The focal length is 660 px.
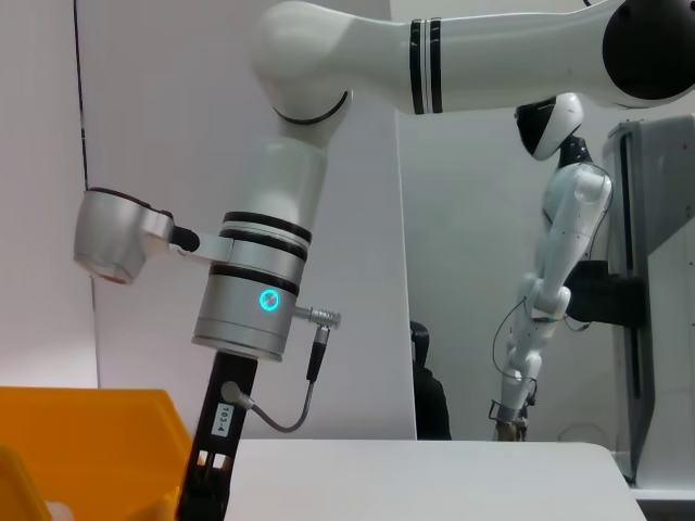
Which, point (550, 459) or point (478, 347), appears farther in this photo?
point (478, 347)

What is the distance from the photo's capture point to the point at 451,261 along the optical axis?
102.31 inches

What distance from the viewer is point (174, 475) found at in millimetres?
477

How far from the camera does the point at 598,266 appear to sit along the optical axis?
200.5 cm

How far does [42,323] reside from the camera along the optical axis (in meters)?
0.751

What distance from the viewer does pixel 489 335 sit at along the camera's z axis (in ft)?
8.470

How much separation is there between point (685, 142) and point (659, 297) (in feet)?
1.468

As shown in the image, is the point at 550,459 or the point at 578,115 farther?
the point at 578,115

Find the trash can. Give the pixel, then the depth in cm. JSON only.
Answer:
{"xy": [87, 445], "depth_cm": 50.6}

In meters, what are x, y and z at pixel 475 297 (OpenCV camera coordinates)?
(0.528, 0.136, 2.588)

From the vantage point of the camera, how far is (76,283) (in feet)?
2.687

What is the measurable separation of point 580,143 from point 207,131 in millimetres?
1517

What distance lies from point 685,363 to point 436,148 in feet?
3.940

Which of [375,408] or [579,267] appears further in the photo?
[579,267]

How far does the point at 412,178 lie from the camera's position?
8.581ft

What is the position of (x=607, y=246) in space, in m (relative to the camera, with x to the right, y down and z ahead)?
(0.830, -0.051, 2.070)

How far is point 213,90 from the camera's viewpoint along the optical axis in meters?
0.819

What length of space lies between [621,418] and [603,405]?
546 millimetres
